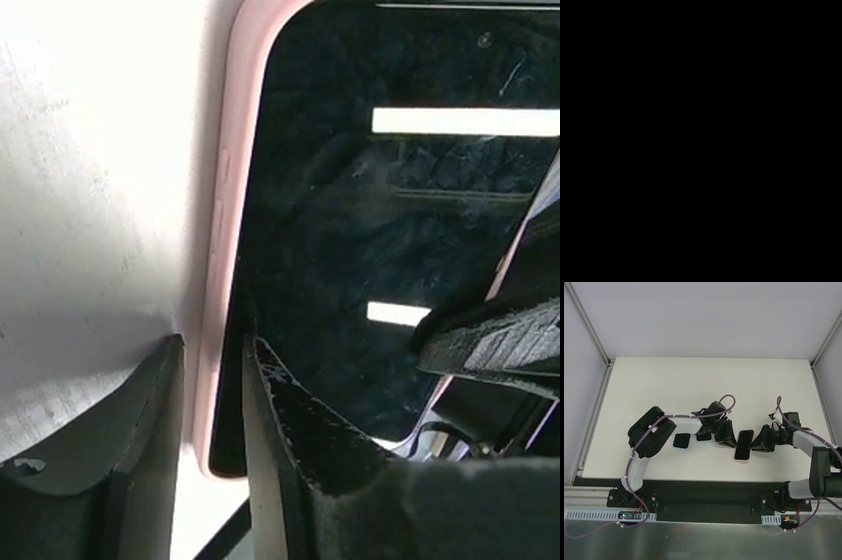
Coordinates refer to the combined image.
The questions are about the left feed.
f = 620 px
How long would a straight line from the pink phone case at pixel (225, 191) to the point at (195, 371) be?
2.4 in
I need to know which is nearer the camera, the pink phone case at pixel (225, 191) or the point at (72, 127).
The point at (72, 127)
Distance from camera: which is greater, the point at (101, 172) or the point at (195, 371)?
The point at (195, 371)
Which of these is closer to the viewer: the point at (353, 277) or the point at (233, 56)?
The point at (233, 56)
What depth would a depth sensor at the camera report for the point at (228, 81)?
4.4 in
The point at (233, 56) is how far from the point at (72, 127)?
1.3 in
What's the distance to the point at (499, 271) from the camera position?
6.2 in
